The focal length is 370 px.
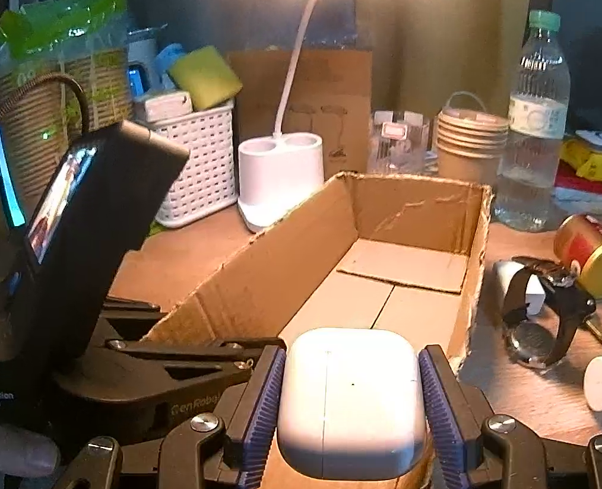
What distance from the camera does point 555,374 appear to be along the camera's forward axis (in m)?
0.183

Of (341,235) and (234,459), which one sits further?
(341,235)

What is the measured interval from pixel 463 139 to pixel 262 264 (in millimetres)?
219

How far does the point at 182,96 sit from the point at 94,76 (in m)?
0.090

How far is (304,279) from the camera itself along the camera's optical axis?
26.7 centimetres

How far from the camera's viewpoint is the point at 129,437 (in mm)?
97

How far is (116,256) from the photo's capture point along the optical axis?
0.106 metres

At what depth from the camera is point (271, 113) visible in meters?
0.400

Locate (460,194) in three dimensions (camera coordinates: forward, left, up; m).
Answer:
(0.270, -0.126, 0.041)

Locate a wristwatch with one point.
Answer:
(541, 309)

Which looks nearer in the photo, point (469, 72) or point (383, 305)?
point (383, 305)

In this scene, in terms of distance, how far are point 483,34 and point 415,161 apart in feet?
0.813

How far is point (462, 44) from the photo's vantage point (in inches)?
16.03

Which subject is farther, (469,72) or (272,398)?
(469,72)

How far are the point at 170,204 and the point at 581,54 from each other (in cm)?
69.8

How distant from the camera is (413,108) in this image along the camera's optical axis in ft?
1.560

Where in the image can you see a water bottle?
(535, 131)

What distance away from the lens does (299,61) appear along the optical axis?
13.89 inches

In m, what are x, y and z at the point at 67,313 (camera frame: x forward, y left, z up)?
(0.096, 0.074, -0.020)

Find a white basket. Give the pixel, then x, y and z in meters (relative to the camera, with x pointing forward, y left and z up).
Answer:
(197,161), at (0.360, 0.108, 0.085)

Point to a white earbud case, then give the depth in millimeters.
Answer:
(351,404), 93 millimeters
